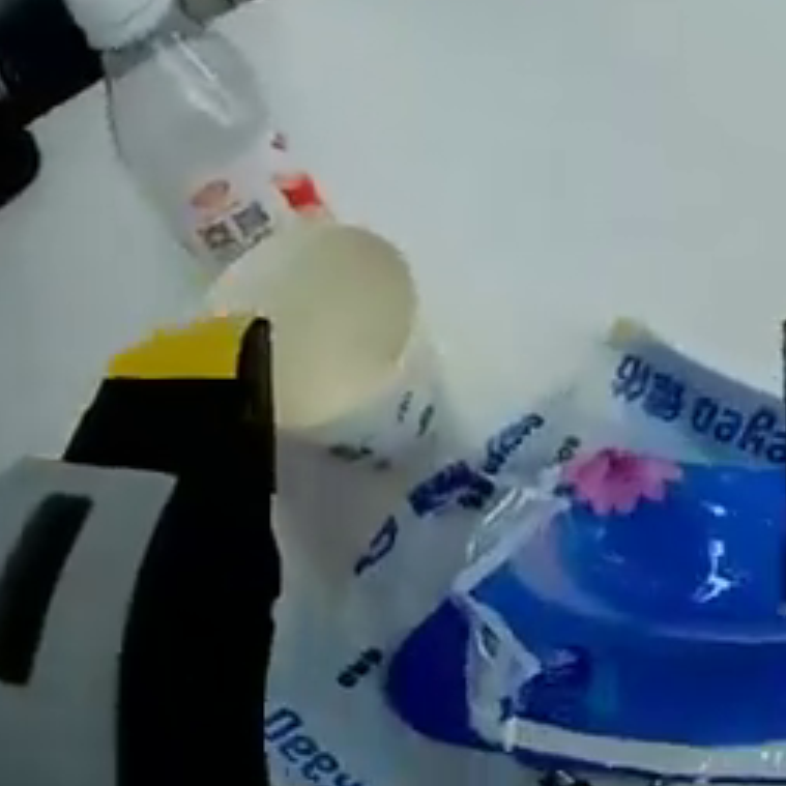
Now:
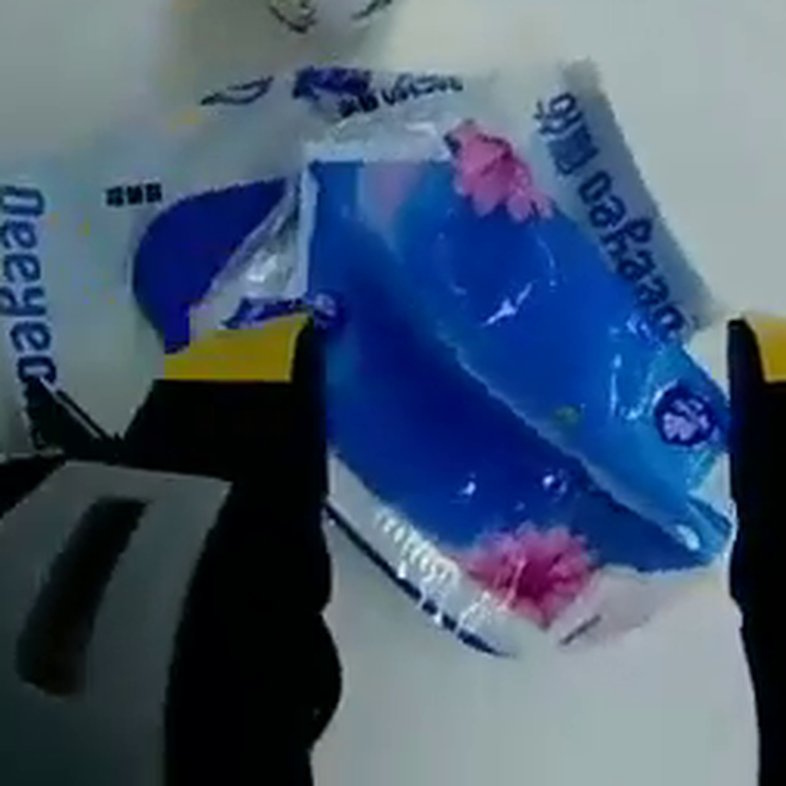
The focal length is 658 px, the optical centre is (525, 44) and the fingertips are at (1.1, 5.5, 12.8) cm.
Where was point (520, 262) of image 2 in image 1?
[691, 528]
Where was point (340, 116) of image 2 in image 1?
[465, 516]
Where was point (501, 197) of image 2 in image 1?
[635, 492]
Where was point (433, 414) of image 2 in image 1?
[711, 673]
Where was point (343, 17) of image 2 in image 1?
[408, 442]
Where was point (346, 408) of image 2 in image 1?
[630, 719]
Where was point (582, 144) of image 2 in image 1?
[667, 387]
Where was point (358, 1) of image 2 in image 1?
[410, 428]
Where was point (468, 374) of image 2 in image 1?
[712, 636]
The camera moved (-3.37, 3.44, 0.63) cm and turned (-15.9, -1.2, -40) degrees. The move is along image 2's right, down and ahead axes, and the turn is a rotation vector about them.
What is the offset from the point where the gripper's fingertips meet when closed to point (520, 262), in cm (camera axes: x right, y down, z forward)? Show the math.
Match in image 1: (691, 528)
Lens distortion: too large to triangulate
Depth by eye: about 16.8 cm
Right of the camera: about -0.1 cm
Down from the camera: about 5.8 cm
Offset = (right, down, depth) - fingertips = (-0.1, 5.8, 16.8) - (1.1, 5.5, 12.8) = (-1.2, 0.3, 4.0) cm
Between the fingers? no
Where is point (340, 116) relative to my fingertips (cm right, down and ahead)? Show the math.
Match in image 1: (465, 516)
Lens distortion: too large to triangulate
Depth by eye: about 20.6 cm
Right of the camera: about -6.0 cm
Down from the camera: about 2.3 cm
Offset = (right, down, depth) - fingertips = (-6.0, 2.3, 20.6) - (1.1, 5.5, 12.8) = (-7.1, -3.2, 7.8) cm
Between the fingers? no
